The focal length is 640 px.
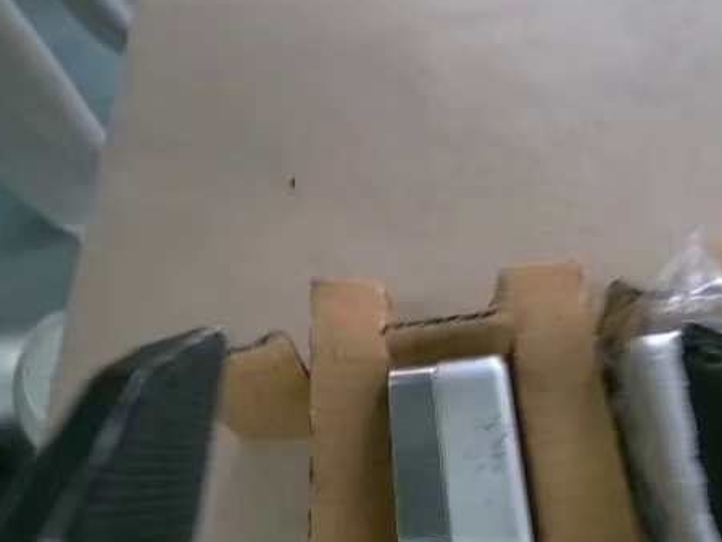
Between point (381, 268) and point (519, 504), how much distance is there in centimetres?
8.7

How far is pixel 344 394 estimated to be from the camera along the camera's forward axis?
0.432 ft

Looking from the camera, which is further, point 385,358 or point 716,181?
point 716,181

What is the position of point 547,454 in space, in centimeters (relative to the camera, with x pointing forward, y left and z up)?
(12.0, -3.6, -3.5)

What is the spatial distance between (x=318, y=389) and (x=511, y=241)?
77 mm

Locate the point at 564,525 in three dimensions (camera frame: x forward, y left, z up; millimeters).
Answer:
(113, -37, -47)

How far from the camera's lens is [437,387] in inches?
4.74

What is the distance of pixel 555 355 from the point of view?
0.131m

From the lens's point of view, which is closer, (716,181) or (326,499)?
(326,499)

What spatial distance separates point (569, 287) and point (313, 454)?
66 millimetres

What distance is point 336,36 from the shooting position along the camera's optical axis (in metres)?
0.231

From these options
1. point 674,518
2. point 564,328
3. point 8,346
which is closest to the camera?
point 674,518

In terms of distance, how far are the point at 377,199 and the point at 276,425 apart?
76mm

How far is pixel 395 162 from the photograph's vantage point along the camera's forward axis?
7.85 inches

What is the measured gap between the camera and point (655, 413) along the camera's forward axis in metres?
0.111

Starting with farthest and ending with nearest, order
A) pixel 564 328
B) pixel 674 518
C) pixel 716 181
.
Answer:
pixel 716 181 → pixel 564 328 → pixel 674 518

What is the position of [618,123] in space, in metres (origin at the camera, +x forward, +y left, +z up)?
(0.192, -0.078, 0.045)

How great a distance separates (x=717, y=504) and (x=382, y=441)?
0.062 metres

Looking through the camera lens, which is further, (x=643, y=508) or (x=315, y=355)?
(x=315, y=355)

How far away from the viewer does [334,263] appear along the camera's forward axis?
18.5 cm

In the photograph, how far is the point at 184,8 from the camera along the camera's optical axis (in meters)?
0.254

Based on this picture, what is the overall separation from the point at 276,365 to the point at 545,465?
0.187 ft

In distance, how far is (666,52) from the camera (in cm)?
20.2
